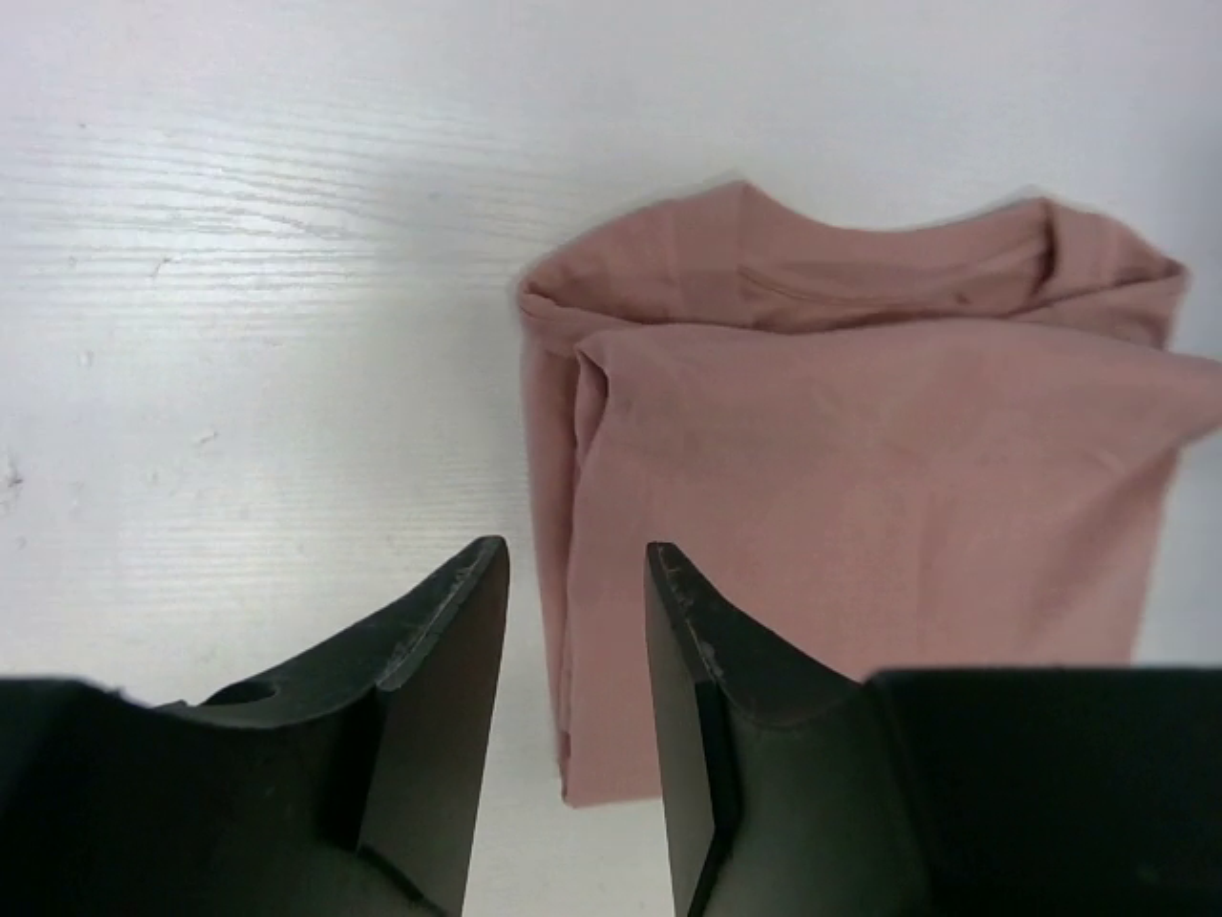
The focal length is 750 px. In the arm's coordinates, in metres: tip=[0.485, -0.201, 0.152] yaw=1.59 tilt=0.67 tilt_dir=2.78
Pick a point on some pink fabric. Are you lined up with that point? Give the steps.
Pink fabric: pixel (905, 438)
Where the gripper would land if it went straight down: (488, 428)
Offset right in the picture ≈ 0.164 m
Offset up in the picture ≈ -0.010 m
Picture right, in the arm's axes = (cos(yaw), sin(yaw)) = (cos(1.59), sin(1.59)) = (-0.019, 1.000)
Picture up, in the arm's axes = (-sin(yaw), cos(yaw)) = (-1.000, -0.019)
Move = offset right × picture right + offset up × picture up = 0.164 × (-0.019, 1.000) + (-0.010) × (-1.000, -0.019) = (0.007, 0.164) m
Goal = tip + move = (0.485, -0.201) + (0.007, 0.164) = (0.492, -0.037) m
Distance to move = √(0.007² + 0.164²) = 0.164 m
Lined up (within 0.02 m)? 0.164 ≥ 0.02, so no
